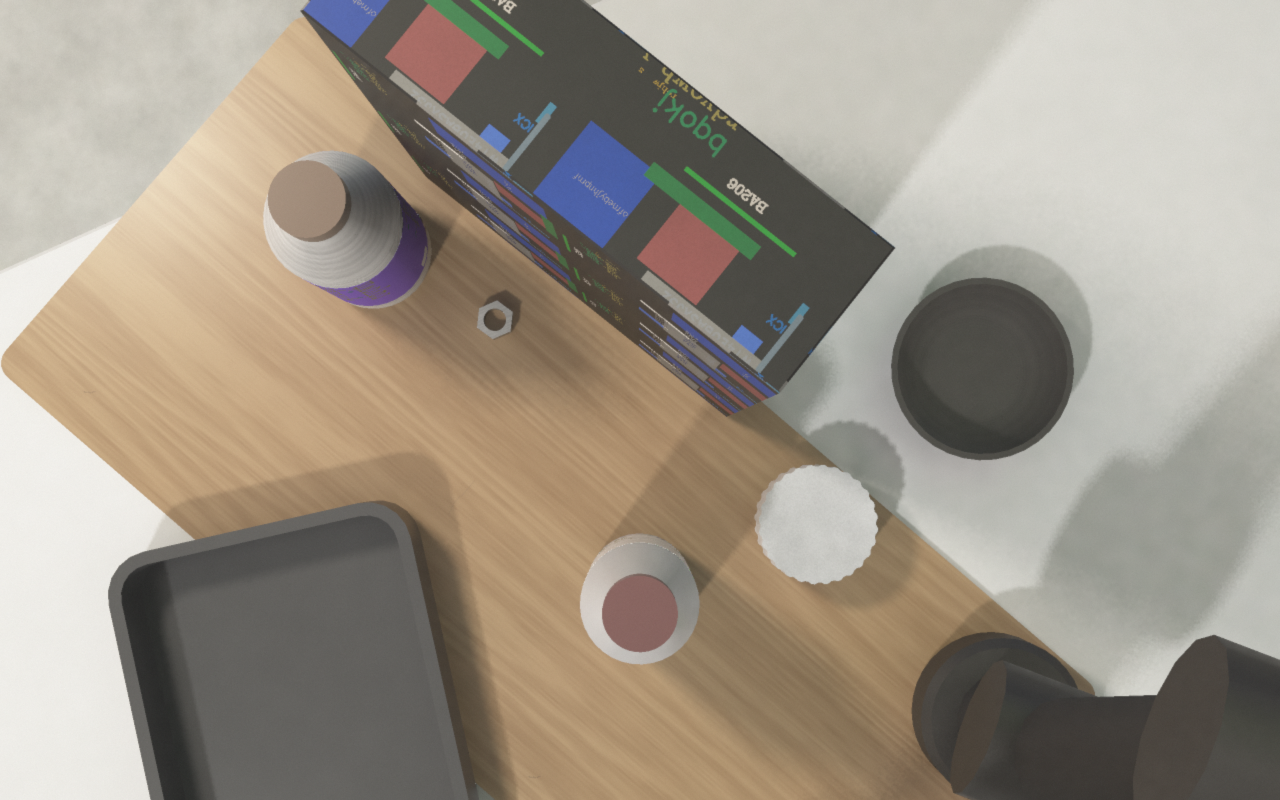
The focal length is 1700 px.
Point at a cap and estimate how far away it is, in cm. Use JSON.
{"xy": [816, 523], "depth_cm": 78.4}
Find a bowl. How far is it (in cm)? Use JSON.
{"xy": [982, 368], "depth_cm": 81.4}
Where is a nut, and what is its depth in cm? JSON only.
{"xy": [490, 308], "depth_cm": 80.7}
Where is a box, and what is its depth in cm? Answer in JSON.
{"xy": [613, 180], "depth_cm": 50.9}
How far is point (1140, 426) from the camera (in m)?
0.82
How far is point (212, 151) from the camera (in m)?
0.82
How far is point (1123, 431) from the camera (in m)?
0.82
